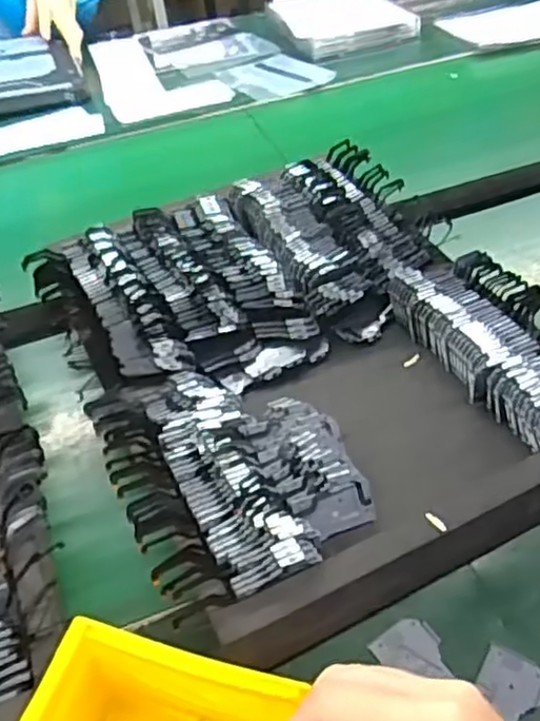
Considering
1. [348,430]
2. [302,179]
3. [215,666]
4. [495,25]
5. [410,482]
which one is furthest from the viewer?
[495,25]

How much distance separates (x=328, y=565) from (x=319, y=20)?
2.702ft

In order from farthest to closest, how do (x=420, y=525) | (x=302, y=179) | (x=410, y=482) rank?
(x=302, y=179) → (x=410, y=482) → (x=420, y=525)

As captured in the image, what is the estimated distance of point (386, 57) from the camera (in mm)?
934

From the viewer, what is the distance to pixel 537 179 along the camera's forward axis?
68.0cm

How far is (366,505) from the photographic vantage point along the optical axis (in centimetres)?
40.8

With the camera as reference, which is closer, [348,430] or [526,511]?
[526,511]

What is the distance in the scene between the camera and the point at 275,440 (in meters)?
0.439

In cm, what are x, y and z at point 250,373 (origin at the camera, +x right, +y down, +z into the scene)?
(-1.4, 1.0, 51.6)

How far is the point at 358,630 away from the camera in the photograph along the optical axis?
0.385m

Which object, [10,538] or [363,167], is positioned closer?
[10,538]

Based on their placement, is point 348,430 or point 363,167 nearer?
point 348,430

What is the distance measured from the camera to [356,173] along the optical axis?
2.103 ft

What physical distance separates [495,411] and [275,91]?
0.577m

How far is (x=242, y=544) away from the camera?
1.236 ft

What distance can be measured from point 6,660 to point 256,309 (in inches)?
11.41

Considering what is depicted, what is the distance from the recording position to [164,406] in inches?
18.59

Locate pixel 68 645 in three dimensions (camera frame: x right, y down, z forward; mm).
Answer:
(-90, 129, 323)

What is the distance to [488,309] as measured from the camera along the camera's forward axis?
1.625 feet

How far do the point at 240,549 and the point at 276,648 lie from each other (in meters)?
0.054

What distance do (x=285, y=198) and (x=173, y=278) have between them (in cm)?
13.2

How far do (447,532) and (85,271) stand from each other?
0.358m

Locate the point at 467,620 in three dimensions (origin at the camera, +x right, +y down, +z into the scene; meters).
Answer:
(0.110, 0.144, 0.380)
